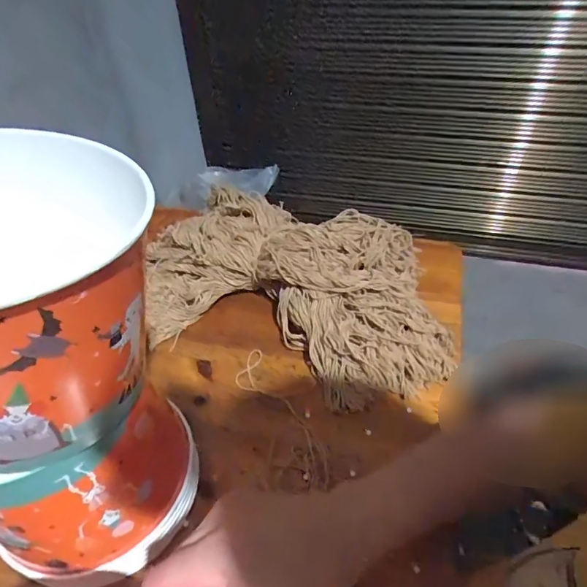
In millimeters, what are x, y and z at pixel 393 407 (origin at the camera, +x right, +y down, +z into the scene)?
(104, 118, 446)

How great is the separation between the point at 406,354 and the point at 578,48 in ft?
0.98

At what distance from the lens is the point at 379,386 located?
0.45 m

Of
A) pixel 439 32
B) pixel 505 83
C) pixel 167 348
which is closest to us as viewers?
pixel 439 32

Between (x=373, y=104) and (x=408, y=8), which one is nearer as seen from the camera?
(x=408, y=8)

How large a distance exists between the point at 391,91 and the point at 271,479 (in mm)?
355

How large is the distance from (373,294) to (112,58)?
3.690 feet

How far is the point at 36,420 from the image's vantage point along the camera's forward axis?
213 millimetres

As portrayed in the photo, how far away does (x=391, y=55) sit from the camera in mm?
286

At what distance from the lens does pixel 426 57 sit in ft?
0.92

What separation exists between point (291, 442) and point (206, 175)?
1166 millimetres

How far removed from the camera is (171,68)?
1.20m

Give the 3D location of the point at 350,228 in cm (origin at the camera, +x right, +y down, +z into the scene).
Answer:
(6.8, -7.9, 51.5)

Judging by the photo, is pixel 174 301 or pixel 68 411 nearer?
pixel 68 411

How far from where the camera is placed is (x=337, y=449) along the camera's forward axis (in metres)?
0.42

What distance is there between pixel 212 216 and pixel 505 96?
0.39 meters

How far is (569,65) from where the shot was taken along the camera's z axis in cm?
26.6

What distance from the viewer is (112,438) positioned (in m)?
0.29

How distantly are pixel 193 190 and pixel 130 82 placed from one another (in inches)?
13.63

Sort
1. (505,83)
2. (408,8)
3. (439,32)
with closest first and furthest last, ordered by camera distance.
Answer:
1. (408,8)
2. (439,32)
3. (505,83)

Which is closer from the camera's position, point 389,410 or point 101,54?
point 389,410

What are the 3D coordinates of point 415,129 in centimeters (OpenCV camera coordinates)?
(11.3, -15.2, 39.7)

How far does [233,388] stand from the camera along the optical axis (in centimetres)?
47.5
